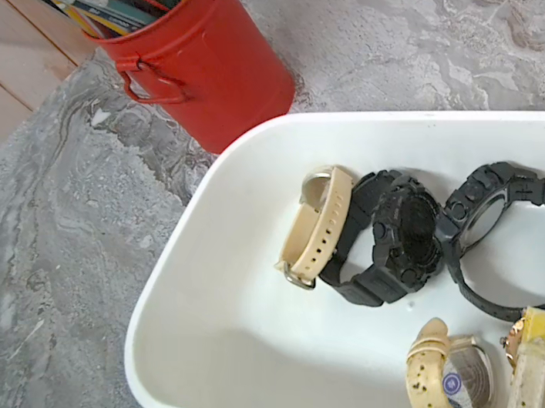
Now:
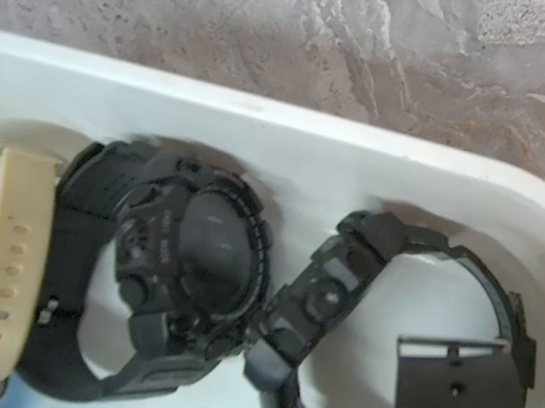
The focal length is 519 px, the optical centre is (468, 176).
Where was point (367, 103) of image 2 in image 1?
hidden
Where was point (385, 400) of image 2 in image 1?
[511, 281]
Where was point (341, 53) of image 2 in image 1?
hidden
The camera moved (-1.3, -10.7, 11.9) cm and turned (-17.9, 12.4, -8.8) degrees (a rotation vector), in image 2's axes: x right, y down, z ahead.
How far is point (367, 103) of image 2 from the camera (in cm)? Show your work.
Same point in image 1: hidden, so can't triangulate
Depth by eye: about 20.7 cm
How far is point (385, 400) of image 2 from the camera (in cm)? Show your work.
Same point in image 1: (511, 281)
Lens distortion: small, but non-square pixels can throw off triangulation
Depth by eye: about 17.0 cm
